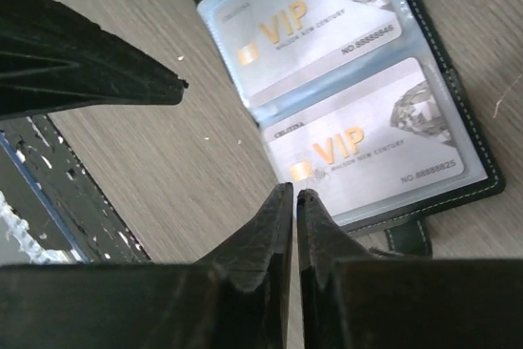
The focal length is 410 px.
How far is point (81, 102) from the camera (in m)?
0.141
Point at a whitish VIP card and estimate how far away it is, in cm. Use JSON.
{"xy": [361, 149], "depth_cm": 19.2}
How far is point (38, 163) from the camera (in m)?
0.331
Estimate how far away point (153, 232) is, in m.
0.286
